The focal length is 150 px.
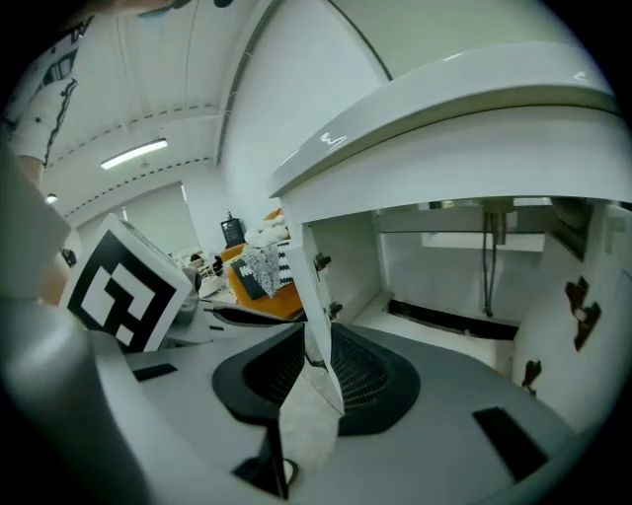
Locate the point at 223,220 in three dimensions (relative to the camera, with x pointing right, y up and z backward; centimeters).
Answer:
(-230.2, 77.9, -340.6)

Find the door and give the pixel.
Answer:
[314,297]

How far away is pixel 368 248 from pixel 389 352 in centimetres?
60.9

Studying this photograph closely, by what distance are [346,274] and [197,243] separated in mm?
4037

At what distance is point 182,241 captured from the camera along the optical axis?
2.957 meters

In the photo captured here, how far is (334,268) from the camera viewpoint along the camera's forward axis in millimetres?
485

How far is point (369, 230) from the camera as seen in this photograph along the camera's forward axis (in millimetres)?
637

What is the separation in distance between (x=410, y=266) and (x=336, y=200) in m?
0.585

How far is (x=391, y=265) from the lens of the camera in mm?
719

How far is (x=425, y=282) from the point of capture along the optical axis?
602mm

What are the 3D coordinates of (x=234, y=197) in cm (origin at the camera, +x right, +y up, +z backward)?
(-164.6, 110.1, -276.4)

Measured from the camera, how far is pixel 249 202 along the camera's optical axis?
211.7cm

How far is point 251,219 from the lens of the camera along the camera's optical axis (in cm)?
231.5

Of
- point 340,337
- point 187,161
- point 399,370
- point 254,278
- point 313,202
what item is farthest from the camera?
point 187,161

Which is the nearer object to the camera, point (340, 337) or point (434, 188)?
point (340, 337)

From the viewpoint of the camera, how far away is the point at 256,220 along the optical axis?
2.141 metres

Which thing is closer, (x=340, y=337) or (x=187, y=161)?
(x=340, y=337)

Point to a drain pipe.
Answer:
(486, 267)

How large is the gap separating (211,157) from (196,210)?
1469mm
